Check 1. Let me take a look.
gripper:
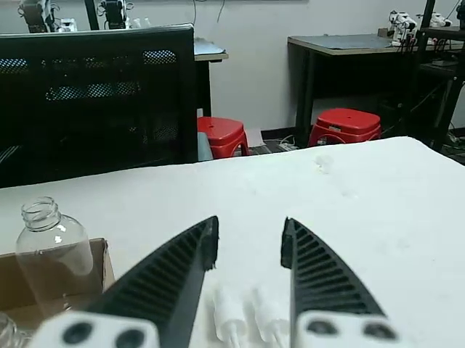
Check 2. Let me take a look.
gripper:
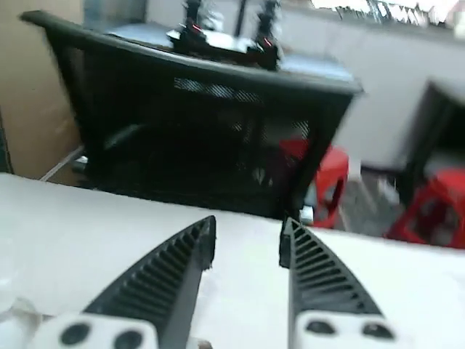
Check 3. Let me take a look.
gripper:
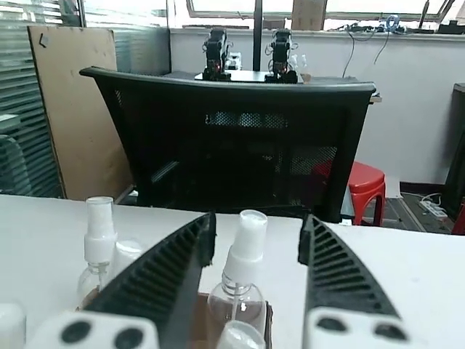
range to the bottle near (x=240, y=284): 0.22 m
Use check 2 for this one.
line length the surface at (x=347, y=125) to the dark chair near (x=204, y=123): 1.79 m
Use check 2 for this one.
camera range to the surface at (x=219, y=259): 0.39 m
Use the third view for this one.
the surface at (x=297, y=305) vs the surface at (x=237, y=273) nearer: the surface at (x=237, y=273)
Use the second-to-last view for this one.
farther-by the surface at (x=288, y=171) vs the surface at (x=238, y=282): 0.26 m
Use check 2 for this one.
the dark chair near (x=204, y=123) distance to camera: 0.58 m
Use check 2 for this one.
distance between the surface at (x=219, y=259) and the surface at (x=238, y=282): 0.04 m
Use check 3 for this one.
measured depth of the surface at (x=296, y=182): 0.68 m
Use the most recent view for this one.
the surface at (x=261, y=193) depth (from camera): 0.70 m
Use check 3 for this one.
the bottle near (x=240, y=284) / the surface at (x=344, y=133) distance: 0.41 m
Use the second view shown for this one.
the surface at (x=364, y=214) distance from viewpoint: 2.02 m
